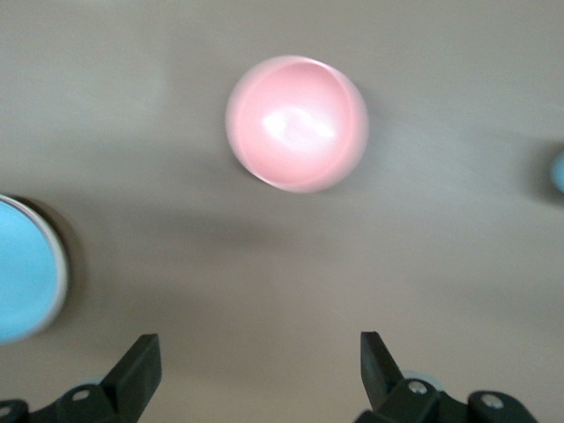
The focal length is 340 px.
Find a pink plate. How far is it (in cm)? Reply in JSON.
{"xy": [296, 122], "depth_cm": 40.1}
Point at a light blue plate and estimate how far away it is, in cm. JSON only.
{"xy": [32, 257], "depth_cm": 45.0}
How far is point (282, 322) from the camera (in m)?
0.453
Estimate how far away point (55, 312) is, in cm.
46.1
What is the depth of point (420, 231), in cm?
41.6
